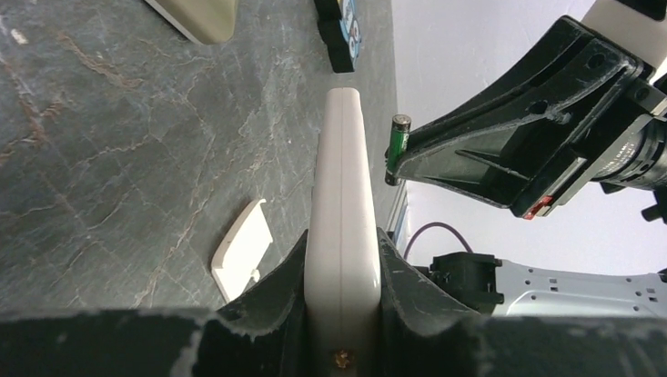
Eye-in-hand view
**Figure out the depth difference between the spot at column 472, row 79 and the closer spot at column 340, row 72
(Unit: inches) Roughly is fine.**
13

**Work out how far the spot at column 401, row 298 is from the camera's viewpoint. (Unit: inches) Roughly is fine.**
3

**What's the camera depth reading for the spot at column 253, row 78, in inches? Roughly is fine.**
8

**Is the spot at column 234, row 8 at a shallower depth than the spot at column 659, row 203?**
yes

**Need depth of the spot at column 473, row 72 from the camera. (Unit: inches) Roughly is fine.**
26

